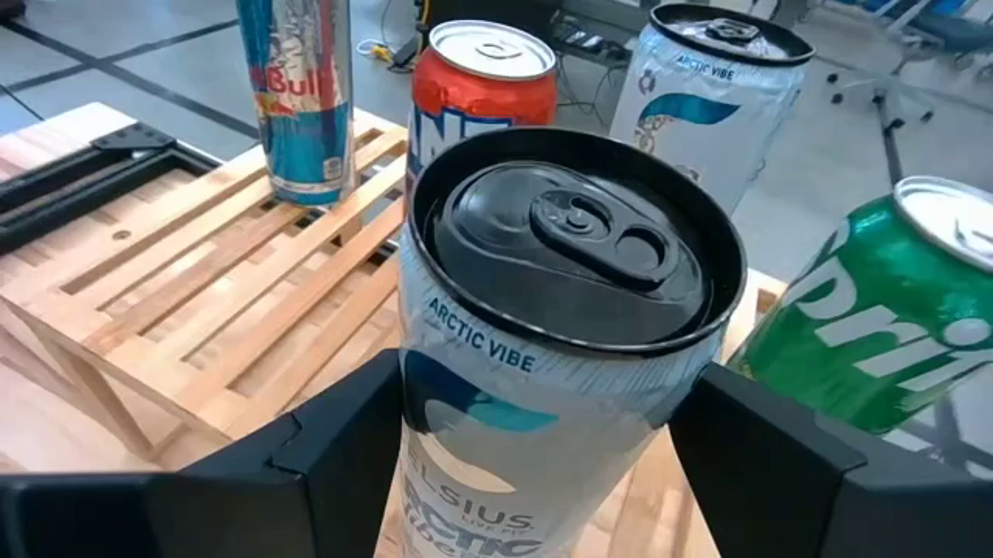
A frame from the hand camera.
If the gripper must move away from the green Sprite can at pixel (x=871, y=338), should it shift right or left in this view?
A: right
B: left
B: left
If the image were rotated 90 degrees counterclockwise, would the silver can at pixel (x=716, y=72) be above or below the green Sprite can at pixel (x=871, y=338)?
A: above
B: below
B: below
For a person standing where the camera is and facing the same way, which hand, right or left, is farther from the blue Red Bull can at pixel (x=295, y=30)?
A: right
B: left
A: right
To keep clear of the blue Red Bull can at pixel (x=295, y=30), which way should the gripper head, right or left, from the camera's view?
A: right
B: left
A: right
If you spun the picture half a turn, which of the blue Red Bull can at pixel (x=295, y=30) or the green Sprite can at pixel (x=871, y=338) would sit higher in the frame?
A: the green Sprite can
B: the blue Red Bull can
A: the green Sprite can
Which has fewer pixel columns between it and the image's right edge: the red Fanta can at pixel (x=484, y=76) or the silver can at pixel (x=716, y=72)?
A: the silver can
B: the red Fanta can
A: the silver can
